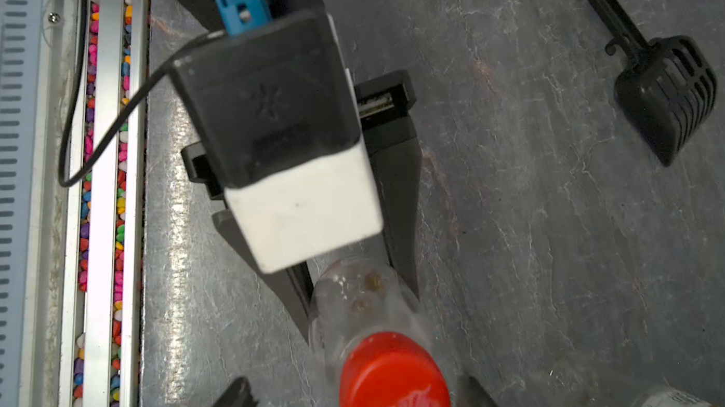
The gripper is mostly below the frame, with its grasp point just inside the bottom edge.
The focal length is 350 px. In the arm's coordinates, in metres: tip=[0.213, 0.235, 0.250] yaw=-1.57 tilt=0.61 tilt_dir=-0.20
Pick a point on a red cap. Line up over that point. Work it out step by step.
Red cap: at (394, 401)
Where the gripper would land: (353, 400)
Gap right in the image ≈ 0.009 m
Gap up in the image ≈ 0.003 m
Image right, in the arm's axes = (cos(yaw), sin(yaw)) = (cos(-1.57), sin(-1.57)) = (0.001, -1.000)
Image up, in the arm's axes = (-sin(yaw), cos(yaw)) = (1.000, 0.001)
Move = gap right × image right + gap up × image up = 0.009 × (0.001, -1.000) + 0.003 × (1.000, 0.001) = (0.003, -0.009) m
Target = tip + move = (0.213, 0.235) + (0.003, -0.009) = (0.216, 0.226) m
Distance to move = √(0.003² + (-0.009)²) = 0.009 m
Already lined up (within 0.02 m)? 0.009 < 0.02, so yes
